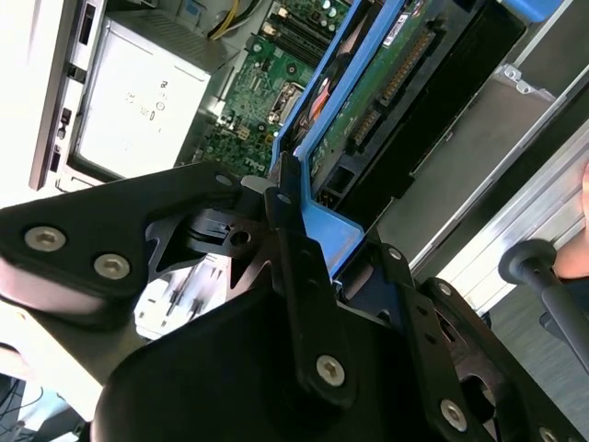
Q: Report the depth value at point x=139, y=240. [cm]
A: 7.5
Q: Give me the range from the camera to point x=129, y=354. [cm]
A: 6.5
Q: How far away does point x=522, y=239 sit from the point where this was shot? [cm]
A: 52.8
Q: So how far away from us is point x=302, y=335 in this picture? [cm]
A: 6.8
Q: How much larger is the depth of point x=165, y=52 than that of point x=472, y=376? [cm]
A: 16.2
